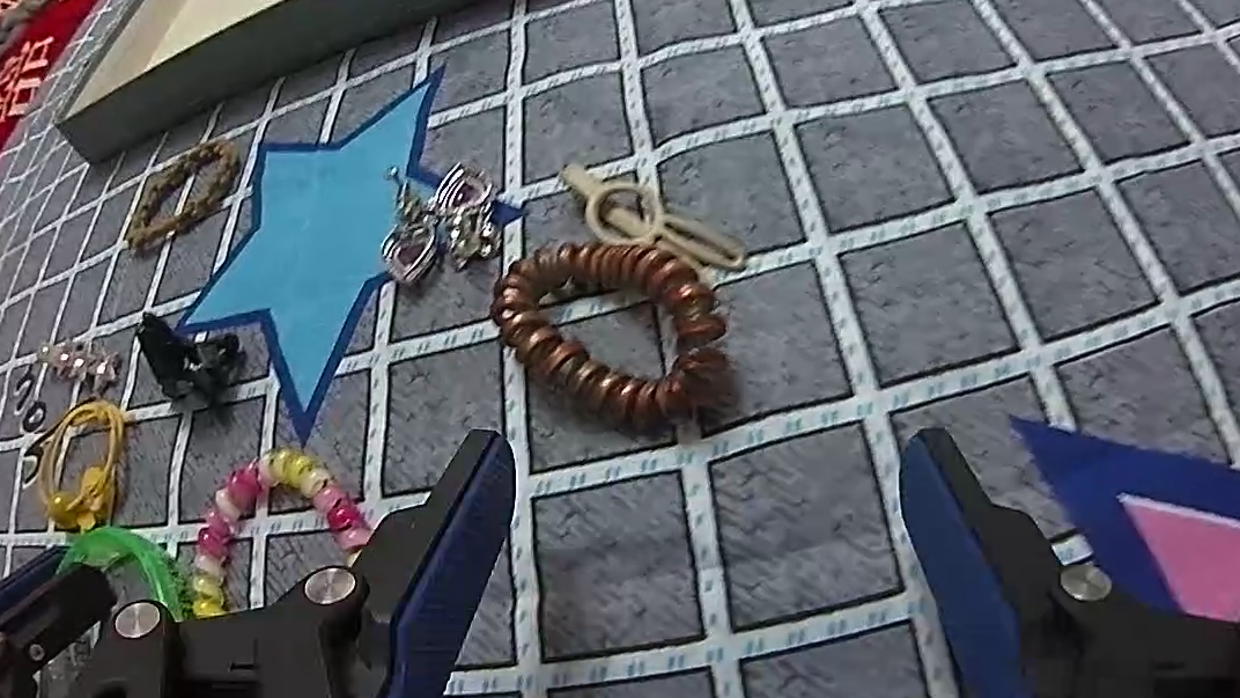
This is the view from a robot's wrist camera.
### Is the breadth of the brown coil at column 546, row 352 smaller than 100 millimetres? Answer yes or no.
Yes

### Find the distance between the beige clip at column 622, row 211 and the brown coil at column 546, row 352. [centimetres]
4.7

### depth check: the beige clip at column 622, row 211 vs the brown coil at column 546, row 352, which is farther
beige clip

